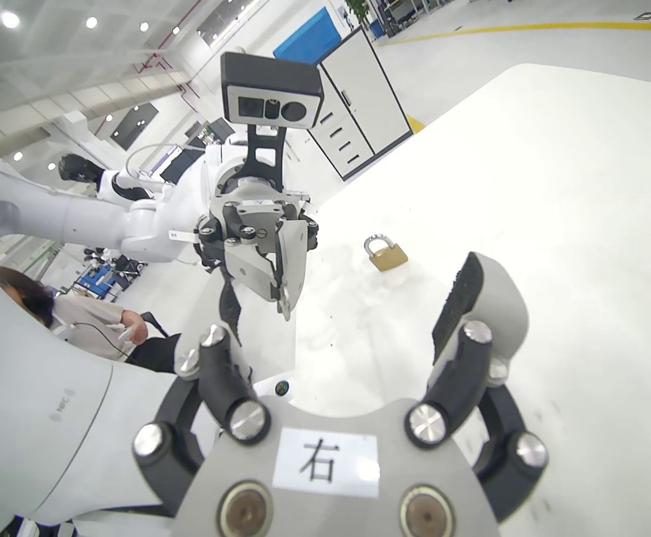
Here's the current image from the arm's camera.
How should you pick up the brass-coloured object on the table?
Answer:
Grip its body firmly by the sides
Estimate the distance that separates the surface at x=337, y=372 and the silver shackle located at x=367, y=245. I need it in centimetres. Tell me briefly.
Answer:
That's roughly 16.6cm.
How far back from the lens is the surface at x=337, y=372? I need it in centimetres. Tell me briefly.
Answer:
That's 29.6cm.
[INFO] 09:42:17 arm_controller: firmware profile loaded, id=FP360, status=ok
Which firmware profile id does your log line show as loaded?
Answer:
FP360
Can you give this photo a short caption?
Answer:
Robot grippers over a white work surface
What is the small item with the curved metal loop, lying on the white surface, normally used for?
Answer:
It is a padlock, used to lock things such as gates, lockers or boxes.
